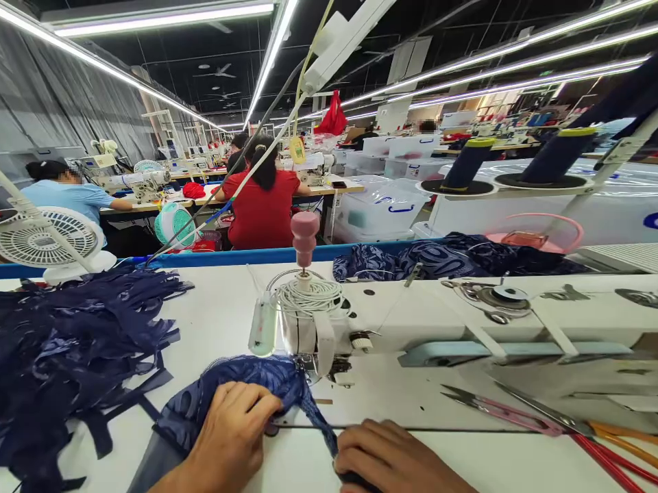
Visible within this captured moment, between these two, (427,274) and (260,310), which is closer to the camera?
(260,310)

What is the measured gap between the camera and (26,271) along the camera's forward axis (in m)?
0.46

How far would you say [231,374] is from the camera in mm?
304

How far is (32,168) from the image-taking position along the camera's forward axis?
64.4 centimetres

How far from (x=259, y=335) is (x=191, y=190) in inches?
56.51

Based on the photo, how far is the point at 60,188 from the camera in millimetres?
679

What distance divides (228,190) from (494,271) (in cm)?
105.5

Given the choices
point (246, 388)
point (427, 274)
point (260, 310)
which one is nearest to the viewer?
point (260, 310)

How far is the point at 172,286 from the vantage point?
456 mm

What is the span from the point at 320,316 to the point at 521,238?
465mm

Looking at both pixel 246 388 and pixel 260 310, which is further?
pixel 246 388

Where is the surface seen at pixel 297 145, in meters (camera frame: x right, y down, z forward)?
(-0.055, -0.241, 0.390)

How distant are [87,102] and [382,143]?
16.412ft

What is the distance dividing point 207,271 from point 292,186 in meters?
0.75

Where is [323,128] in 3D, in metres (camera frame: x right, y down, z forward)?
(-0.040, -1.083, 1.577)

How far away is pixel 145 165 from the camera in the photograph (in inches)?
49.89

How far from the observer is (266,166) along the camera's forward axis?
96.9 centimetres

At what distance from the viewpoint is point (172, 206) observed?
961 mm

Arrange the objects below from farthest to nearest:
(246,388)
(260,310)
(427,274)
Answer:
(427,274)
(246,388)
(260,310)

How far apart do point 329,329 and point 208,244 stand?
1.30 m

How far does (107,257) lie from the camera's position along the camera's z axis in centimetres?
50.5

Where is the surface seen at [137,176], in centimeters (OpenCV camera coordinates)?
(-117.7, -60.8, 105.7)

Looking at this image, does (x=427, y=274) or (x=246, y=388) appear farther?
(x=427, y=274)
